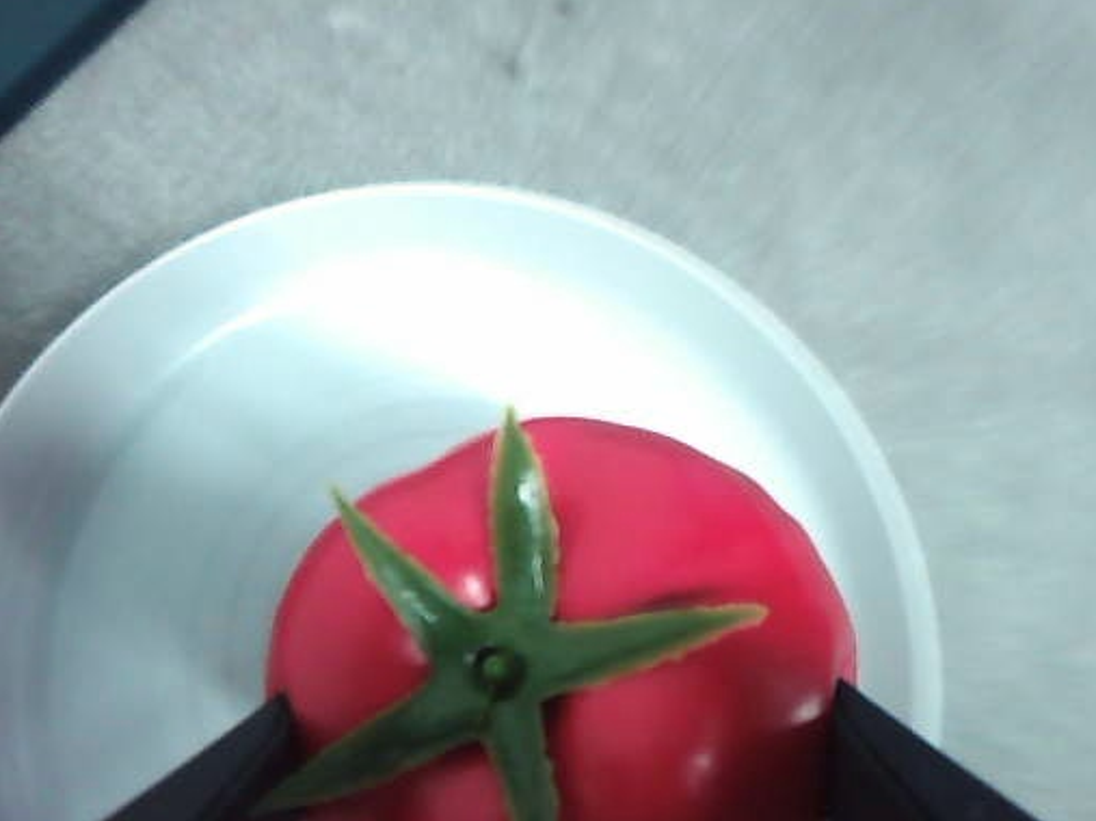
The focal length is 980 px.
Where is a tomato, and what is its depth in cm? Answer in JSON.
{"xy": [560, 655], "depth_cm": 9.6}
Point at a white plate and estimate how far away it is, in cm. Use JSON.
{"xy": [329, 338], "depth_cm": 21.0}
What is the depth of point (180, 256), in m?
0.199
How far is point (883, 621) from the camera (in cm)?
20.2
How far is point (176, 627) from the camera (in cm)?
19.0
